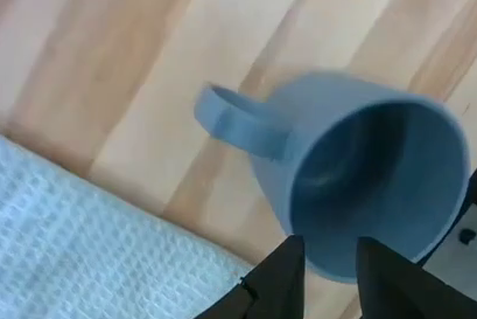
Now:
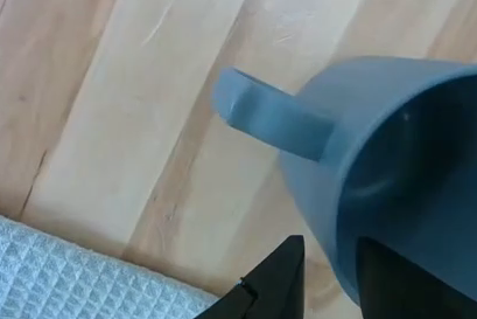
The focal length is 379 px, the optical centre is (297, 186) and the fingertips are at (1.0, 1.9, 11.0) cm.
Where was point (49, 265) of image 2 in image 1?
[107, 217]
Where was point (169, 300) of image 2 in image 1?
[197, 254]
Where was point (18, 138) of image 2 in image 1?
[91, 110]
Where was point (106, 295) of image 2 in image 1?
[148, 245]
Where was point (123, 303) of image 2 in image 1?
[160, 253]
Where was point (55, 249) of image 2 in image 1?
[112, 204]
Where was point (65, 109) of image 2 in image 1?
[132, 88]
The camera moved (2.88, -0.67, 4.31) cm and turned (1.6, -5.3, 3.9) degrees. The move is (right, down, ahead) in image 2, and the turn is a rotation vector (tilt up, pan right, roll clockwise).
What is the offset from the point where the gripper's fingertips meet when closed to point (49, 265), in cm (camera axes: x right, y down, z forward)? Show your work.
In image 1: (107, 217)
Lens distortion: small
Without the rotation = (107, 217) rotated by (-1.6, 5.3, -3.9) degrees = (151, 237)
Parallax in x = 151 - 49 = 102 px
Pixels from centre = 151 - 297 = -146 px
Depth = (focal length * move right - pixels from centre * move ahead) / parallax = (379 * 2.88 - (-146) * 4.31) / 102 = (1091.52 - (-629.26)) / 102 = 1720.78 / 102 = 16.9 cm
Right of the camera ~ -11.2 cm
Down from the camera ~ 3.6 cm
Offset = (right, down, depth) - fingertips = (-11.2, 3.6, 16.9) - (1.0, 1.9, 11.0) = (-12.2, 1.7, 5.9) cm
If I closed now, would that point be between the fingertips? no
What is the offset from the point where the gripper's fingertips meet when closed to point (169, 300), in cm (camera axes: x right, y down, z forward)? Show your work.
In image 1: (197, 254)
Lens distortion: small
Without the rotation = (197, 254) rotated by (-1.6, 5.3, -3.9) degrees = (238, 269)
Parallax in x = 238 - 169 = 69 px
Pixels from centre = 238 - 297 = -59 px
Depth = (focal length * move right - pixels from centre * move ahead) / parallax = (379 * 2.88 - (-59) * 4.31) / 69 = (1091.52 - (-254.29)) / 69 = 1345.81 / 69 = 19.5 cm
Right of the camera = (x - centre x) * depth / focal length = (169 - 297) * 19.5 / 379 = -6.6 cm
Down from the camera = (y - centre y) * depth / focal length = (300 - 186) * 19.5 / 379 = 5.9 cm
Offset = (right, down, depth) - fingertips = (-6.6, 5.9, 19.5) - (1.0, 1.9, 11.0) = (-7.6, 4.0, 8.5) cm
If I closed now, would that point be between the fingertips? no
